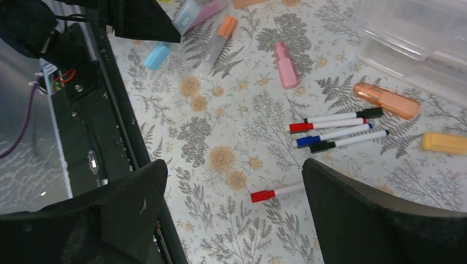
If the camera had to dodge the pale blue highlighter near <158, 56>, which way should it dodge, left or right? right
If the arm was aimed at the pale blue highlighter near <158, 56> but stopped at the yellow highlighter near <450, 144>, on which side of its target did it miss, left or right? right
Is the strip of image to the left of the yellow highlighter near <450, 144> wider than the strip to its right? yes
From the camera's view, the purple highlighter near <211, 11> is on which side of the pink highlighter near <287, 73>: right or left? left
